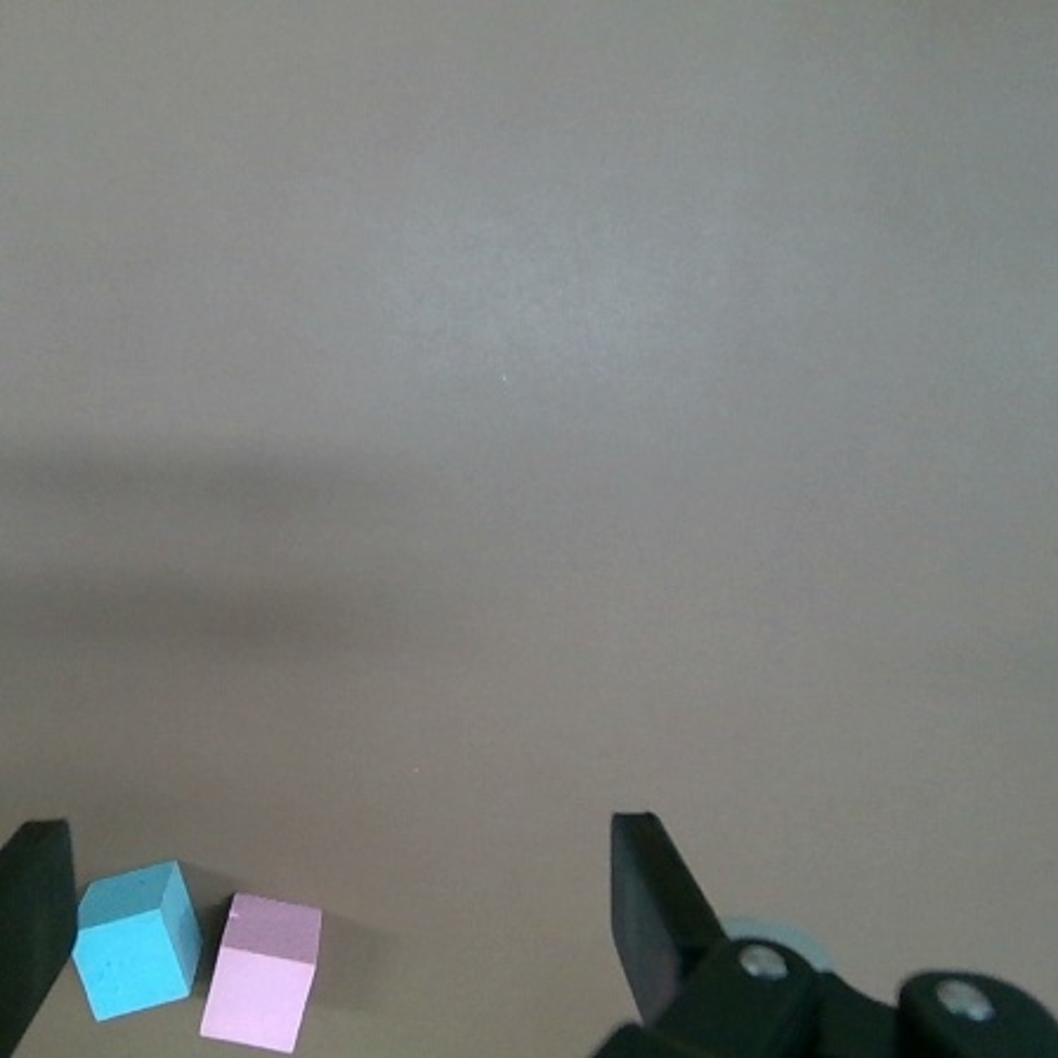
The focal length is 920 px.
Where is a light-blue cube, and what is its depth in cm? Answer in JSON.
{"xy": [140, 929], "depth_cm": 54.7}
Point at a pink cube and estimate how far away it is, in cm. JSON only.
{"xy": [265, 964], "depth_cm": 55.2}
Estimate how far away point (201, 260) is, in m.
0.543
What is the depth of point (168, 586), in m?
0.570
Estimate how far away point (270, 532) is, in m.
0.567
